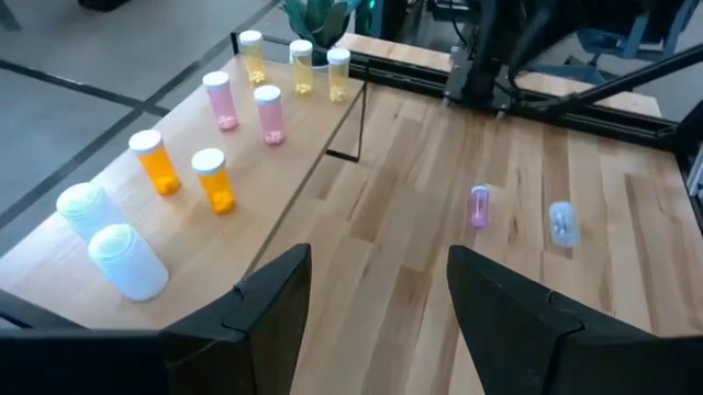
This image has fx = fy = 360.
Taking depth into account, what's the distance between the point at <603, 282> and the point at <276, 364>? ~53.1 cm
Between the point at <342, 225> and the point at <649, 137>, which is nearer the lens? the point at <342, 225>
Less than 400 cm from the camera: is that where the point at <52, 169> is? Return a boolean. true
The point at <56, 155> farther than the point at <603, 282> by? ~127.7 cm
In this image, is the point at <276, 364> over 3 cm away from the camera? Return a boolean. true
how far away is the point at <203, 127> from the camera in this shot ~41.3 cm
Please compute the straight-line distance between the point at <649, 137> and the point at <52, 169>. ~223.9 cm
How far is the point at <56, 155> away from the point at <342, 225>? ~192.4 cm
